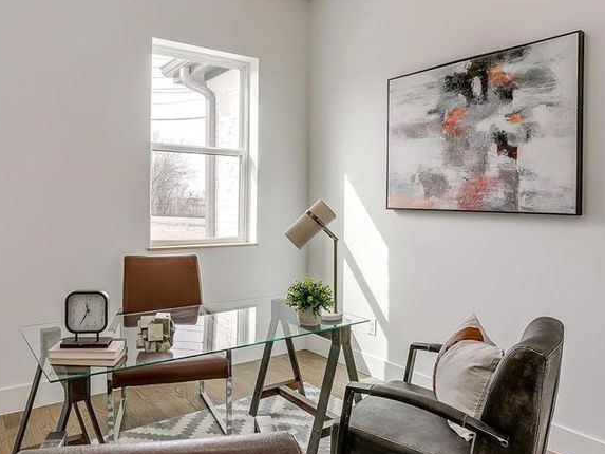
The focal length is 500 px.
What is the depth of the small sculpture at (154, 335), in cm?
207.0
